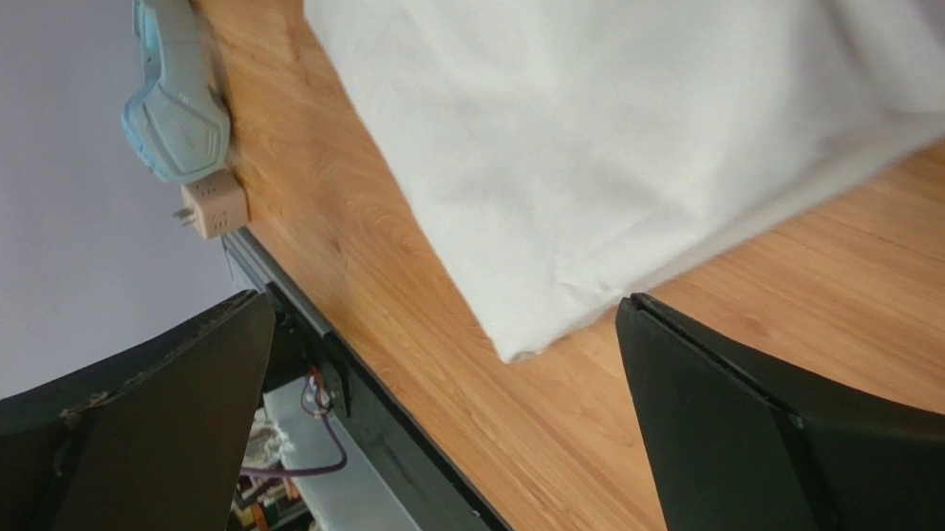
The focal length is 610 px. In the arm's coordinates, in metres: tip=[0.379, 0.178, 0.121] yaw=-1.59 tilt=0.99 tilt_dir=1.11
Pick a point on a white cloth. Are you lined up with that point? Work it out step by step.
White cloth: at (638, 66)
Spot straight below the gripper: (655, 211)
Error right in the picture ≈ -0.016 m
Error up in the picture ≈ 0.042 m
Picture right, in the arm's axes = (cos(yaw), sin(yaw)) = (cos(-1.59), sin(-1.59)) = (-0.019, -1.000)
Picture up, in the arm's axes = (-sin(yaw), cos(yaw)) = (1.000, -0.019)
Move = error right × picture right + error up × picture up = -0.016 × (-0.019, -1.000) + 0.042 × (1.000, -0.019) = (0.042, 0.015) m
Target = tip + move = (0.379, 0.178) + (0.042, 0.015) = (0.421, 0.193) m
Distance to move = √(0.042² + 0.015²) = 0.045 m
Lined up (within 0.02 m)? 0.045 ≥ 0.02, so no
